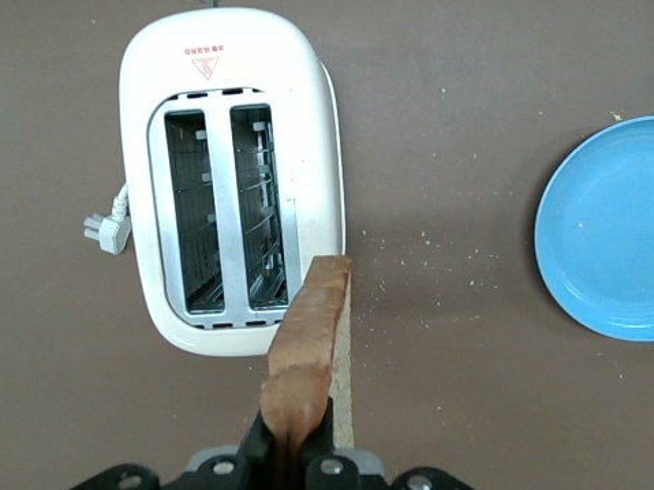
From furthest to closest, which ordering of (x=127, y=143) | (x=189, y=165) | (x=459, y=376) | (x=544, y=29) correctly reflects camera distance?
(x=459, y=376)
(x=544, y=29)
(x=189, y=165)
(x=127, y=143)

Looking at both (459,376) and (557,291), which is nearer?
(557,291)

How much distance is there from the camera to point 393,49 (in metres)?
0.46

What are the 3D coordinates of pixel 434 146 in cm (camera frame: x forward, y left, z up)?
(47.2, -9.7, 8.8)

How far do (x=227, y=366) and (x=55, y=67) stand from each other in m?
0.32

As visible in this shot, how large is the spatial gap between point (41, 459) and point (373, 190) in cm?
43.7

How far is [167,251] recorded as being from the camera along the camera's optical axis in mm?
338

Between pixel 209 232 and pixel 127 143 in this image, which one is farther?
pixel 209 232

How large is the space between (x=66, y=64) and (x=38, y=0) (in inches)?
2.36

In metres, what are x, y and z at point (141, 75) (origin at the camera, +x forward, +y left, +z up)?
(0.314, 0.112, 0.102)

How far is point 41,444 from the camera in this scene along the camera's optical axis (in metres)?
0.55

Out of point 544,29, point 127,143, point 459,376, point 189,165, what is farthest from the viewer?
point 459,376

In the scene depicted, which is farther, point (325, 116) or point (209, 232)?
point (209, 232)

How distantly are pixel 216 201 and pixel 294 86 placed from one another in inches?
3.36

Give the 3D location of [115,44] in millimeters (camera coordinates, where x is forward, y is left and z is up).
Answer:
(467, 190, 181)

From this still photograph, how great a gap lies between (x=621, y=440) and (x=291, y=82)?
1.533 ft

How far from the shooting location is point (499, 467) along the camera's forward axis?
0.53 metres

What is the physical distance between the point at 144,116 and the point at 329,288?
0.597 ft

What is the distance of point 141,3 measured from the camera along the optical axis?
0.46m

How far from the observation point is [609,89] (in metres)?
0.46

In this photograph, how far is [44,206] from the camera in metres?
0.50

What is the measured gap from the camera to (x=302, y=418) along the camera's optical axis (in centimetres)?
13.6

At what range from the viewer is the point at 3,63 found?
0.47m
